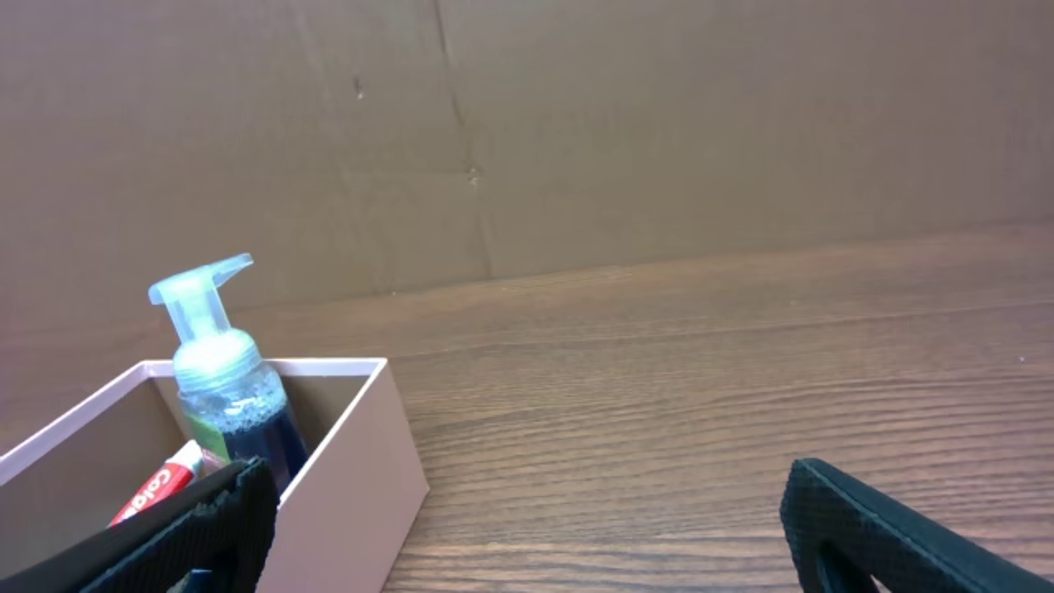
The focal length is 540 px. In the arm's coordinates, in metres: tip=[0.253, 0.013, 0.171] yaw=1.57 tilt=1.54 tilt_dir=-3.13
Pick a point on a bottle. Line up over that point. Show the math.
Bottle: at (233, 394)
Spot straight below the gripper: below the picture
Offset right in the picture ≈ -0.168 m
Offset up in the picture ≈ 0.157 m
Picture right, in the arm's axes = (cos(yaw), sin(yaw)) = (cos(1.57), sin(1.57)) = (0.001, 1.000)
Picture up, in the arm's axes = (-sin(yaw), cos(yaw)) = (-1.000, 0.001)
Move = offset right × picture right + offset up × picture up = -0.168 × (0.001, 1.000) + 0.157 × (-1.000, 0.001) = (-0.157, -0.168) m
Target = tip + move = (0.253, 0.013) + (-0.157, -0.168) = (0.096, -0.155) m
Distance to move = √((-0.157)² + (-0.168)²) = 0.230 m
Lined up before moving (within 0.02 m)? 0.230 ≥ 0.02, so no
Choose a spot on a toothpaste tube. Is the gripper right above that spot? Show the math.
Toothpaste tube: at (181, 468)
Spot straight below the gripper: below the picture
Offset right in the picture ≈ -0.240 m
Offset up in the picture ≈ 0.179 m
Picture right, in the arm's axes = (cos(yaw), sin(yaw)) = (cos(1.57), sin(1.57)) = (0.001, 1.000)
Picture up, in the arm's axes = (-sin(yaw), cos(yaw)) = (-1.000, 0.001)
Move = offset right × picture right + offset up × picture up = -0.240 × (0.001, 1.000) + 0.179 × (-1.000, 0.001) = (-0.179, -0.240) m
Target = tip + move = (0.253, 0.013) + (-0.179, -0.240) = (0.074, -0.227) m
Distance to move = √((-0.179)² + (-0.240)²) = 0.299 m
Lined up (within 0.02 m)? 0.299 ≥ 0.02, so no
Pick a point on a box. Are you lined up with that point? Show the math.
Box: at (74, 471)
Spot straight below the gripper: below the picture
Offset right in the picture ≈ -0.284 m
Offset up in the picture ≈ 0.159 m
Picture right, in the arm's axes = (cos(yaw), sin(yaw)) = (cos(1.57), sin(1.57)) = (0.001, 1.000)
Picture up, in the arm's axes = (-sin(yaw), cos(yaw)) = (-1.000, 0.001)
Move = offset right × picture right + offset up × picture up = -0.284 × (0.001, 1.000) + 0.159 × (-1.000, 0.001) = (-0.159, -0.284) m
Target = tip + move = (0.253, 0.013) + (-0.159, -0.284) = (0.094, -0.271) m
Distance to move = √((-0.159)² + (-0.284)²) = 0.325 m
Lined up (within 0.02 m)? 0.325 ≥ 0.02, so no
